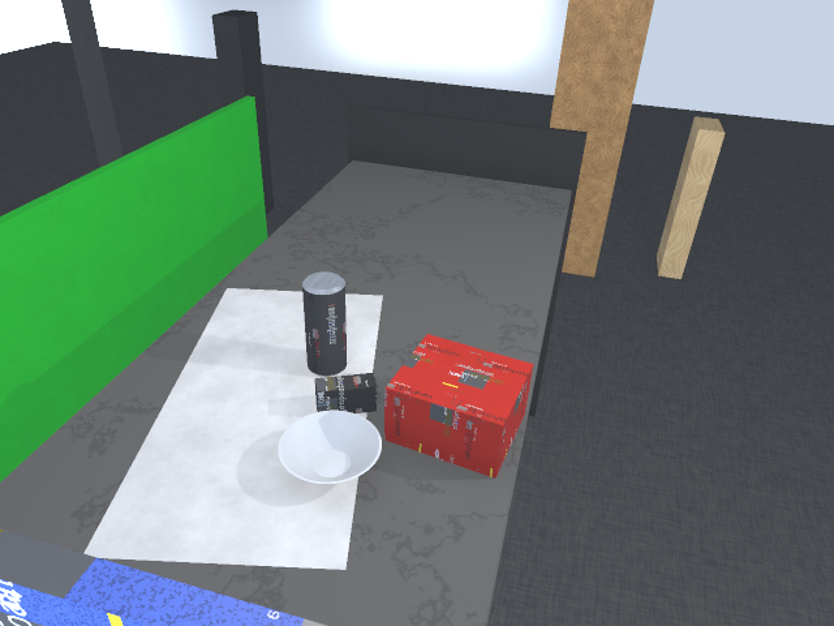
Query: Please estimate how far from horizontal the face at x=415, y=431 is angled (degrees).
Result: 90°
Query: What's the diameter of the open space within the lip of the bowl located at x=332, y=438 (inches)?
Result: 4 inches
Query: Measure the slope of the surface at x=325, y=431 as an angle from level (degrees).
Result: 40°
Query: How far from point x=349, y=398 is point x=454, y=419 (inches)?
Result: 6 inches
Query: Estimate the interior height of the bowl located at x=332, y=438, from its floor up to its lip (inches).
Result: 1 inch
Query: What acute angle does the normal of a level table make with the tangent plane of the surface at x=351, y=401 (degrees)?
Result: 0°
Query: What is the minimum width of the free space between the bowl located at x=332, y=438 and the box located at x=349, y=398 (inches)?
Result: 1 inch
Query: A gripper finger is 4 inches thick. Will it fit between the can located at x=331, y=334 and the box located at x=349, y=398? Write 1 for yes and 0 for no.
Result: 0
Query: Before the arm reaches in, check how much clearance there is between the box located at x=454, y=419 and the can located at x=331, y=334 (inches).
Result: 4 inches
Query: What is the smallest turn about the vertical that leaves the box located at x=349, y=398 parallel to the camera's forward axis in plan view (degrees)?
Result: 76°
